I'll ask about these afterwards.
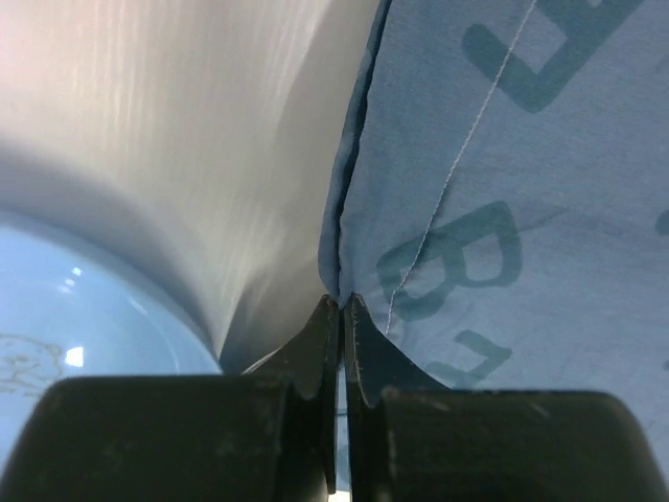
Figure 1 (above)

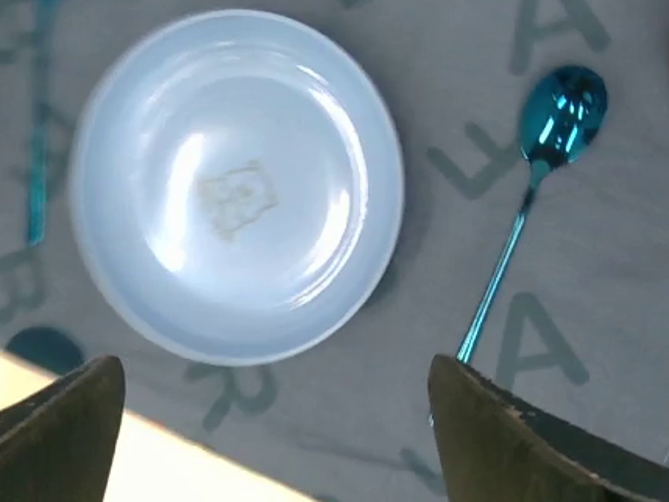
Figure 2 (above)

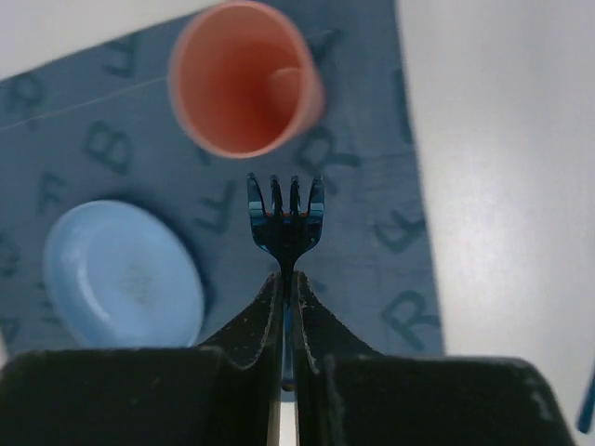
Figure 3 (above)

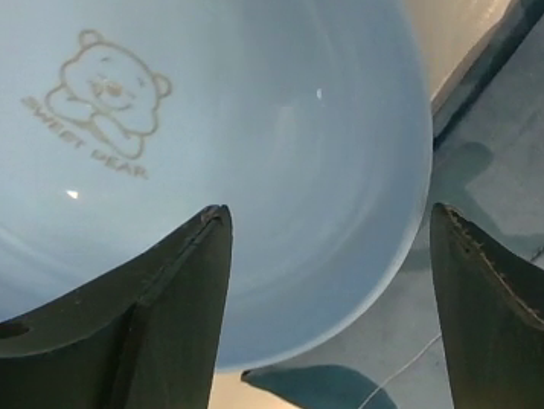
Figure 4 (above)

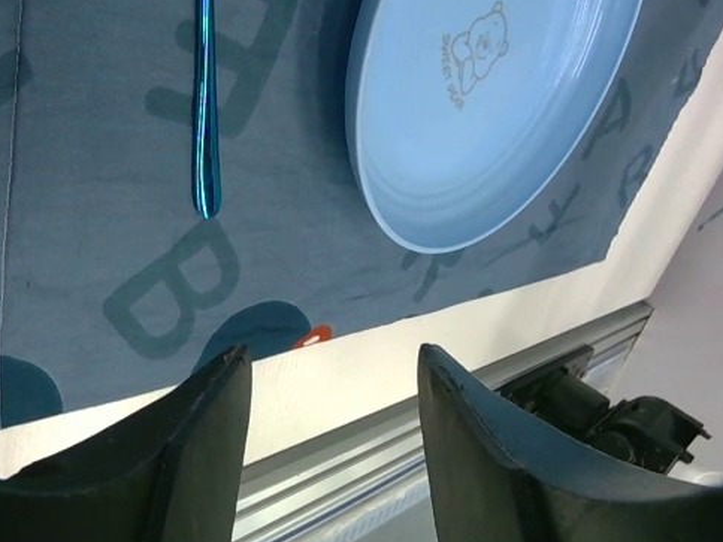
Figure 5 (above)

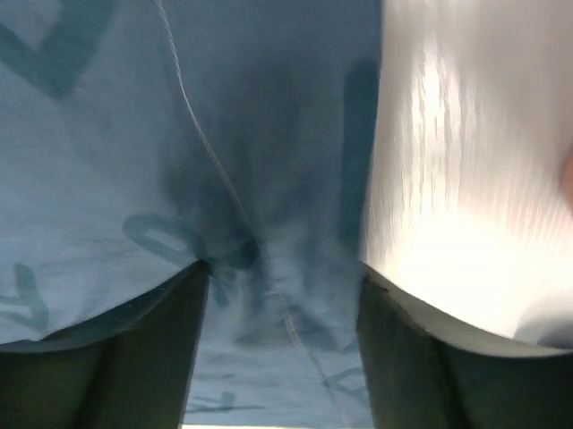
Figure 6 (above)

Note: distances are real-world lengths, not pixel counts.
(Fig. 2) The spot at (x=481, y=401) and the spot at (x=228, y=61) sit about 29 cm from each other.
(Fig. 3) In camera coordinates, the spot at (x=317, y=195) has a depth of 14 cm.
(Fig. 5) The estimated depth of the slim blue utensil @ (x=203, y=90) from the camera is 20 cm.
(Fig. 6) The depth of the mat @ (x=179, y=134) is 11 cm.
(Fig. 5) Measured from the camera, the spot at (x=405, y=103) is 27 cm away.
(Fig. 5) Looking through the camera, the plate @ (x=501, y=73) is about 30 cm away.
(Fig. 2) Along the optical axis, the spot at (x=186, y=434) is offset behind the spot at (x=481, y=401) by 27 cm.
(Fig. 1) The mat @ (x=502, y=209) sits 16 cm from the camera.
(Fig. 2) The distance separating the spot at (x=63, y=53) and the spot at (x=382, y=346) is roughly 28 cm.
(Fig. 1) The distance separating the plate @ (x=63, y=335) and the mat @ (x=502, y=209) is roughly 19 cm.
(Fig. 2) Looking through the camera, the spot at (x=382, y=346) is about 36 cm away.
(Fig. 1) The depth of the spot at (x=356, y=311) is 12 cm.
